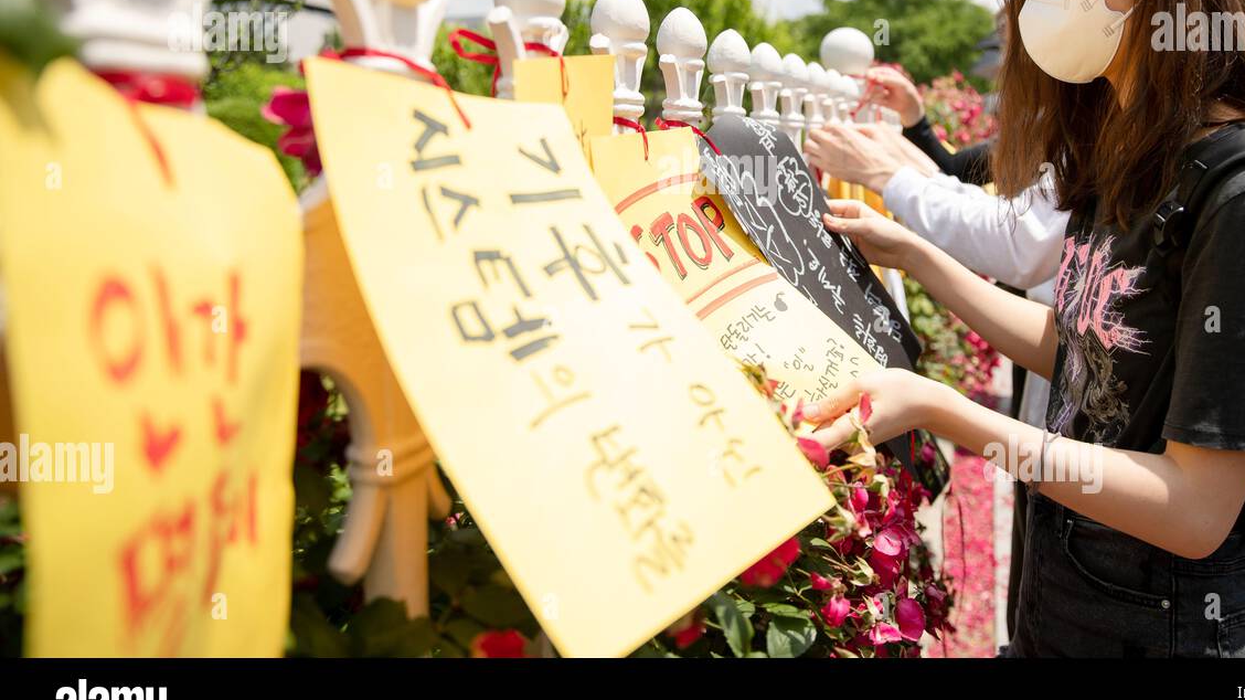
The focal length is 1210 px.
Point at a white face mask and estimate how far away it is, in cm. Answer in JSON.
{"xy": [1072, 30], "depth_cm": 120.3}
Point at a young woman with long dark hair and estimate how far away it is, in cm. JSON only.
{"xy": [1117, 315], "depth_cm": 114.7}
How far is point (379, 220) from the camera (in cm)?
76.2
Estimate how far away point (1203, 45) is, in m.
1.145
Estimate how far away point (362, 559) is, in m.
0.783
